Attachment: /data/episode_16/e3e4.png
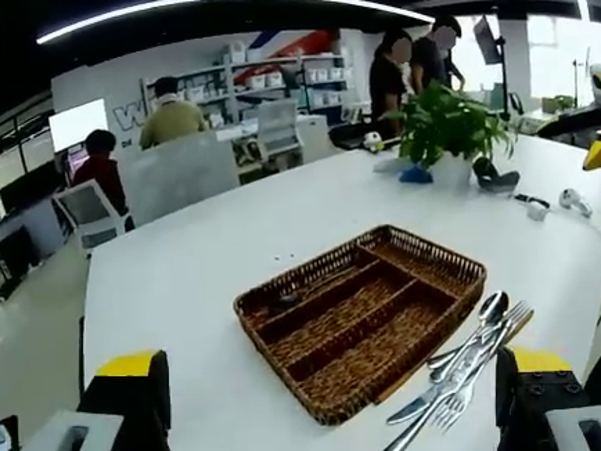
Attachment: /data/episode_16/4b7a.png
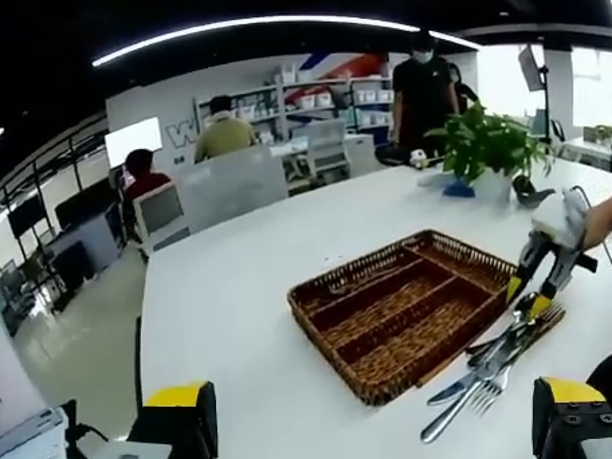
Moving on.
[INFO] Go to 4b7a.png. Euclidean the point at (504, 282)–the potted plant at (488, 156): 0.46 m.
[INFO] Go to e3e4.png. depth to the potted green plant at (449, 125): 0.69 m.
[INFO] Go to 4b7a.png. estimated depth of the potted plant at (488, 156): 0.69 m.
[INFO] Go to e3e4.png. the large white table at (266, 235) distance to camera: 0.74 m.
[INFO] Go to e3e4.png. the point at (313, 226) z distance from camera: 0.75 m.
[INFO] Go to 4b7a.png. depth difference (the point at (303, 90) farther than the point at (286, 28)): 1.13 m.
